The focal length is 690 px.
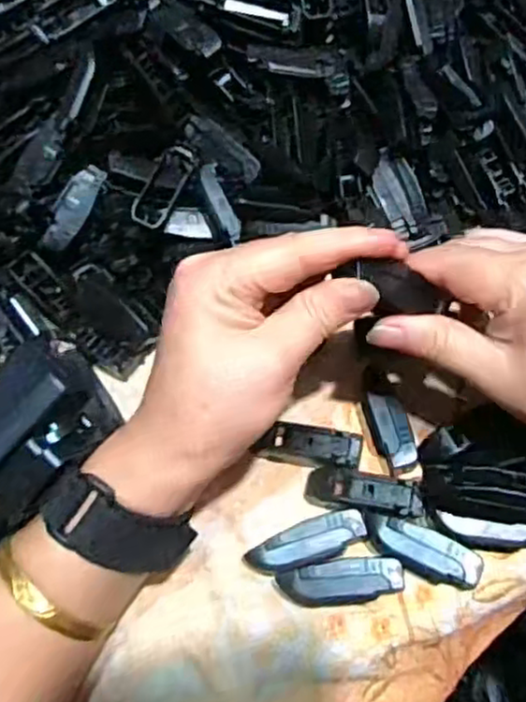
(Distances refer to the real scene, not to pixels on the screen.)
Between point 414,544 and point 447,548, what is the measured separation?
1.5cm

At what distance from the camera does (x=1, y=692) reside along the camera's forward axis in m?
0.29

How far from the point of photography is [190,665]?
0.31 meters

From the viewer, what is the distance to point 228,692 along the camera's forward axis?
31.0 centimetres

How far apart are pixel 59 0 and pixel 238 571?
0.30 m

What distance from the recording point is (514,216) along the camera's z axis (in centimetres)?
36.8

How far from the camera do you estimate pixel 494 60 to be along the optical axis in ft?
1.24

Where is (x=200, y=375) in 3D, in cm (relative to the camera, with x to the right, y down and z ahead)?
(-2.1, 0.8, 24.9)

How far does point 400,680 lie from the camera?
341 millimetres

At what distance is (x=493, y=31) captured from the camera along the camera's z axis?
0.39 m

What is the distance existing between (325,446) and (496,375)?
0.10 meters

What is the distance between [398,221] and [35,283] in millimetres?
196

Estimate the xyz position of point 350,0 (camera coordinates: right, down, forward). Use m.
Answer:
(0.051, -0.206, 0.389)

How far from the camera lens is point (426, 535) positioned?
30.7cm

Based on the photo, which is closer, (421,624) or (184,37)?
(421,624)

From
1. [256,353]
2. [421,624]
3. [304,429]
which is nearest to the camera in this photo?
[256,353]

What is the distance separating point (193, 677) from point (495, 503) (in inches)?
5.99

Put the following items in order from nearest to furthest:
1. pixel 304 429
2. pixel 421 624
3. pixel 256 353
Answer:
pixel 256 353 → pixel 421 624 → pixel 304 429

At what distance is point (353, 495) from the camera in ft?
1.05

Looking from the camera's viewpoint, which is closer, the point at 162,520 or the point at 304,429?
the point at 162,520

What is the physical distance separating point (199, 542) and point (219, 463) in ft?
0.27

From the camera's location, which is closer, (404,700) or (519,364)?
(519,364)

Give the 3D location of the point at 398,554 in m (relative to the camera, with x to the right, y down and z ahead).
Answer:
(0.061, 0.090, 0.307)
